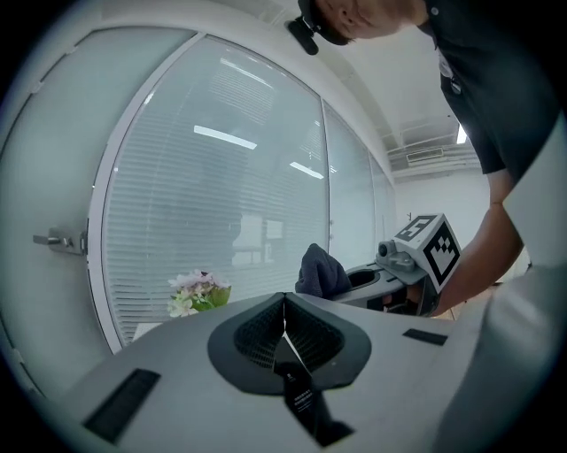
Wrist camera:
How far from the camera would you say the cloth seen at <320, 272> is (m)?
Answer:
About 0.143 meters
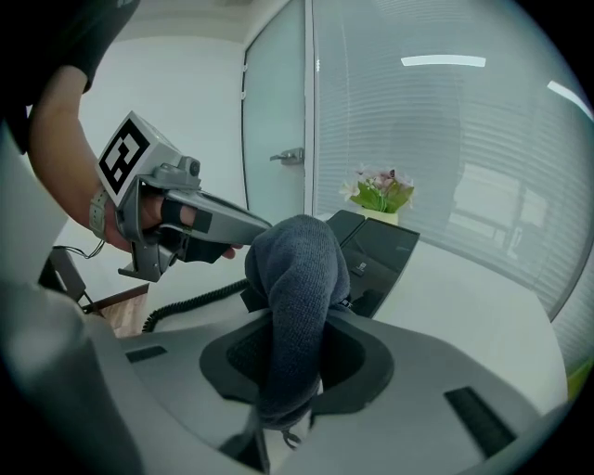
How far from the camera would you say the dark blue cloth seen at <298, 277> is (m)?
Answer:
About 0.079 meters
